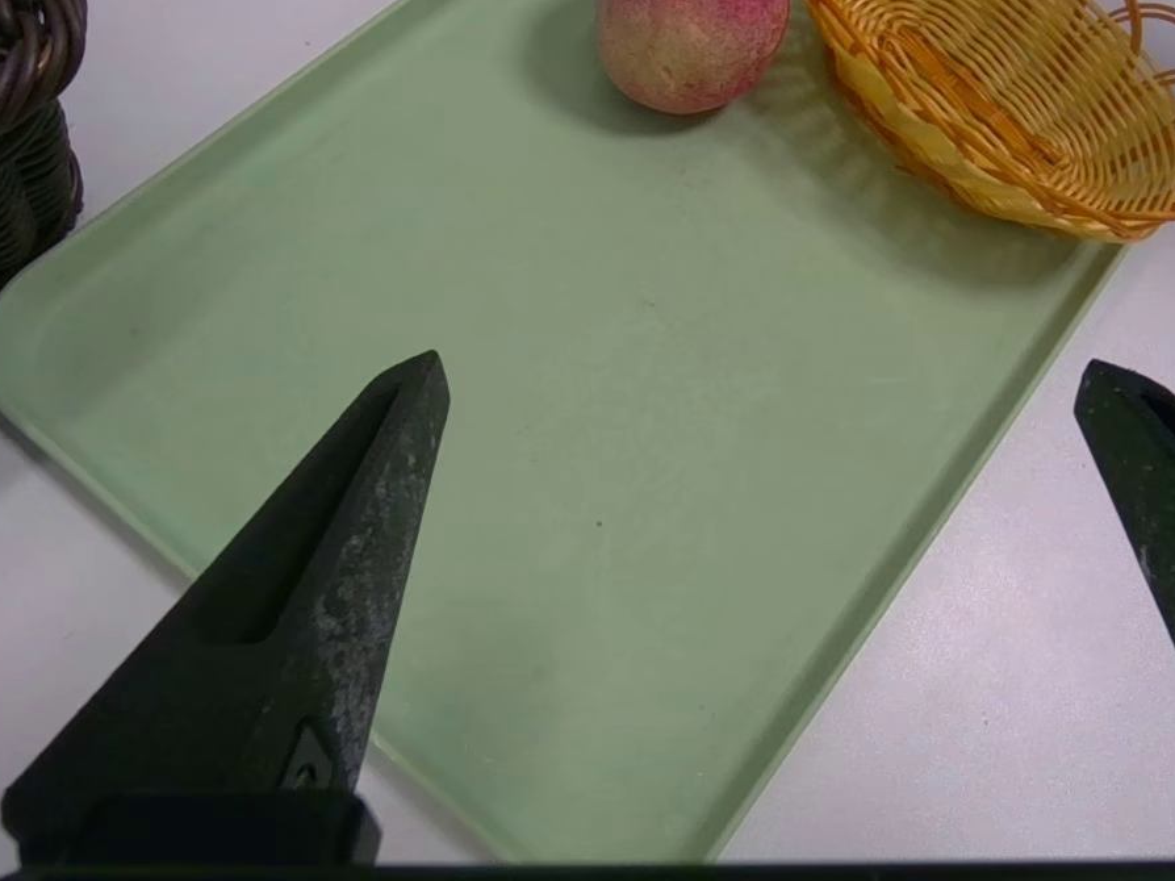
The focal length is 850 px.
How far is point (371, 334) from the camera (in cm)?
27.8
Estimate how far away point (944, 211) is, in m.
0.33
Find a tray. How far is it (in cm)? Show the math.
Position in the image: (745, 337)
Edges: (238, 118), (880, 608)
Size in pixels = √((880 − 238)² + (608 − 118)²) = 808 px
Real size ≈ 27.2 cm
Distance from the camera = focal length × real size / size in pixels = 850 × 27.2 / 808 = 28.6 cm
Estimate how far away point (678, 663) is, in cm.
26.0
